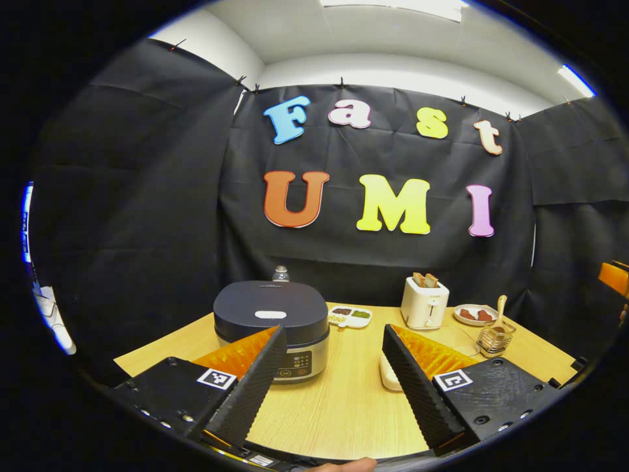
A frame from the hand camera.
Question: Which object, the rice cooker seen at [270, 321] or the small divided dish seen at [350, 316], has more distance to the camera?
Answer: small divided dish

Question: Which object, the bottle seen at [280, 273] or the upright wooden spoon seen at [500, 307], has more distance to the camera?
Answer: bottle

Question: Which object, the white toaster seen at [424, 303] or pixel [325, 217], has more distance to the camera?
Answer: pixel [325, 217]

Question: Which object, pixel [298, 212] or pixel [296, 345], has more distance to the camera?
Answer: pixel [298, 212]

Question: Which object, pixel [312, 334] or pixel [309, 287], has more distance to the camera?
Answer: pixel [309, 287]

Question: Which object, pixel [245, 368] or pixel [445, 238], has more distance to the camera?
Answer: pixel [445, 238]

